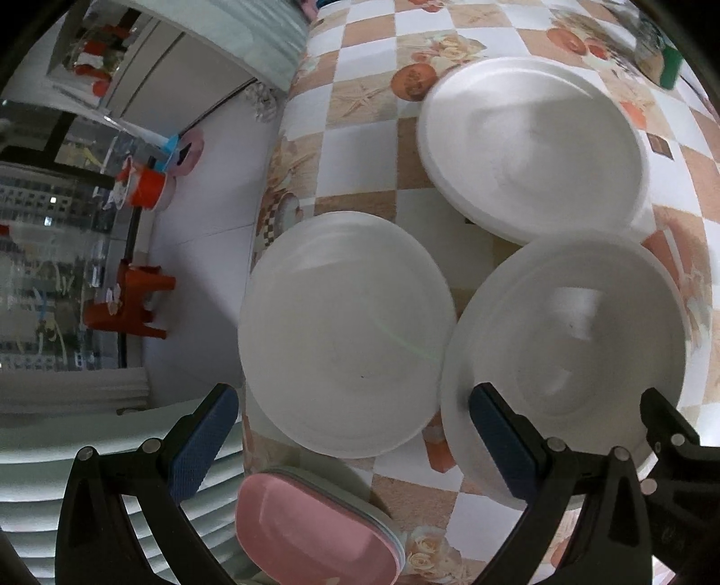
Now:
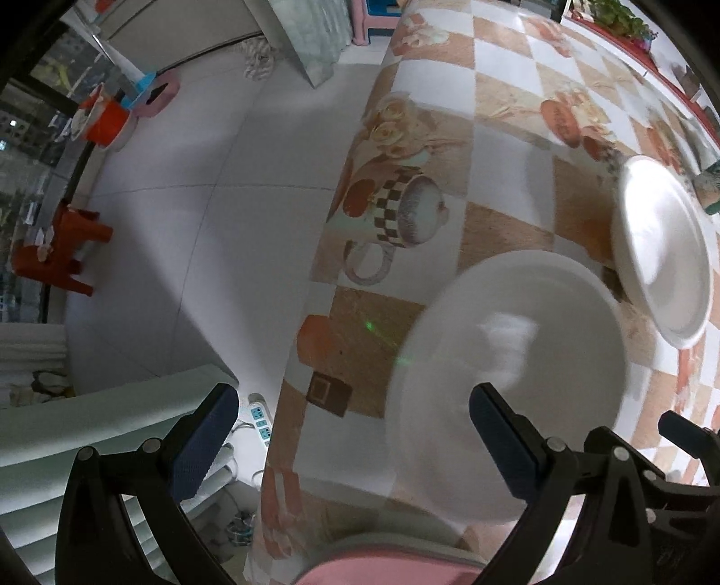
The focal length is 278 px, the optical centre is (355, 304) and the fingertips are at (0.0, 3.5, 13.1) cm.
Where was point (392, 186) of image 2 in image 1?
[271, 208]
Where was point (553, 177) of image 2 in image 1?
[397, 140]
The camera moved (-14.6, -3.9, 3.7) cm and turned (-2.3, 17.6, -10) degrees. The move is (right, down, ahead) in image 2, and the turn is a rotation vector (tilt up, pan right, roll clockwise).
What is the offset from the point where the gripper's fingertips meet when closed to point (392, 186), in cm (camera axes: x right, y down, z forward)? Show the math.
In image 1: (271, 208)
Lens distortion: small
Without the rotation = (271, 208) rotated by (2.3, -17.6, 10) degrees = (186, 156)
Parallax in x = 186 - 392 = -206 px
Pixels from centre = 186 - 355 = -169 px
Depth = (focal length · move right - pixels from centre · move ahead) / parallax = (278 · (-14.6) - (-169) · 3.7) / (-206) = (-4058.8 - (-625.3)) / (-206) = -3433.5 / (-206) = 16.7 cm
Right of the camera ≈ 2.4 cm
Down from the camera ≈ -7.7 cm
Offset = (right, down, depth) - fingertips = (2.4, -7.7, 16.7) - (0.0, 3.5, 13.1) = (2.4, -11.2, 3.6) cm
Between the fingers? no
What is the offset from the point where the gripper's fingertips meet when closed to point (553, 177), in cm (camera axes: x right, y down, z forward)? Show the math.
In image 1: (397, 140)
Lens distortion: too large to triangulate
Estimated depth ≈ 14.2 cm
Right of the camera ≈ 13.9 cm
Down from the camera ≈ -8.9 cm
Offset = (right, down, depth) - fingertips = (13.9, -8.9, 14.2) - (0.0, 3.5, 13.1) = (13.9, -12.4, 1.1) cm
Between the fingers? no
